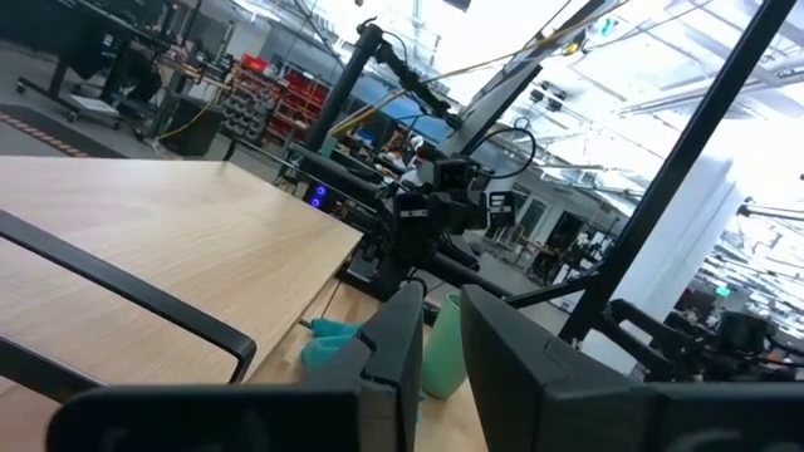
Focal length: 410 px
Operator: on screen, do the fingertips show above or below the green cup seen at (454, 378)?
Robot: In the frame, the fingertips are above the green cup seen at (454, 378).
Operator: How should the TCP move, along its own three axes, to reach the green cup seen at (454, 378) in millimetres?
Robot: 43 millimeters right, 256 millimeters down and 274 millimeters forward in the hand's frame.
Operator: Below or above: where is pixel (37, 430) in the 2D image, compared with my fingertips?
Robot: Pixel (37, 430) appears below the fingertips in the 2D image.
